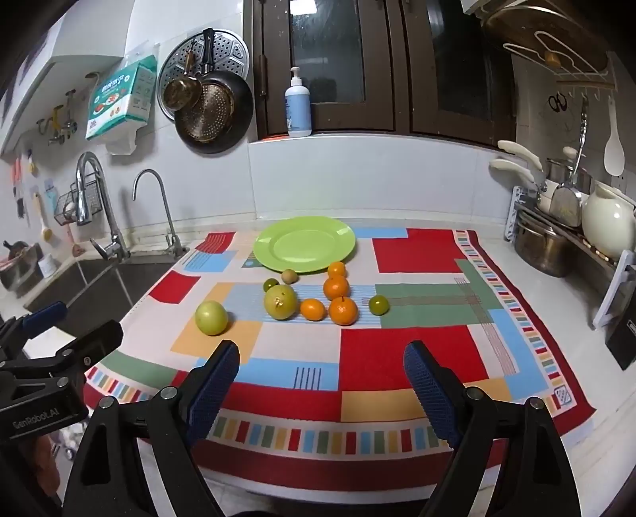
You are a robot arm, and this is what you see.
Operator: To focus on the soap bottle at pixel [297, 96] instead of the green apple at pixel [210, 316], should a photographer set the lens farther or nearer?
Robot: Farther.
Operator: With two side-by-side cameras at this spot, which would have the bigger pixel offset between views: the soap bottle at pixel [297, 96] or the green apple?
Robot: The green apple.
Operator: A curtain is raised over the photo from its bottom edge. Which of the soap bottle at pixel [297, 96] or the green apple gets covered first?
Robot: The green apple.
